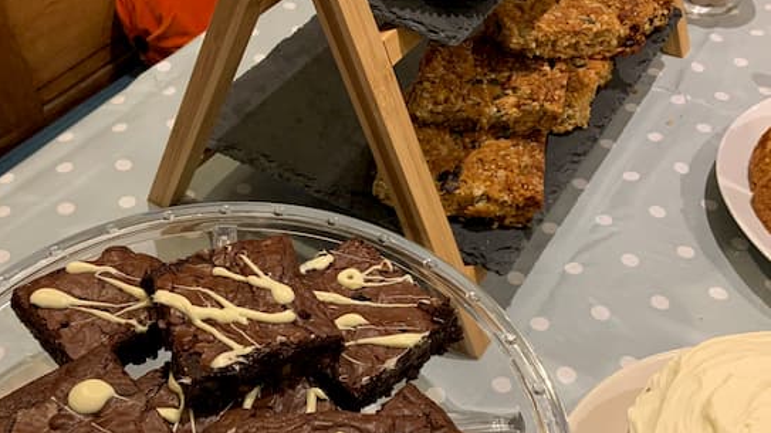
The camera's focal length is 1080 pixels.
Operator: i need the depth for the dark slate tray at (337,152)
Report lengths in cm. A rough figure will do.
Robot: Estimated at 66 centimetres.
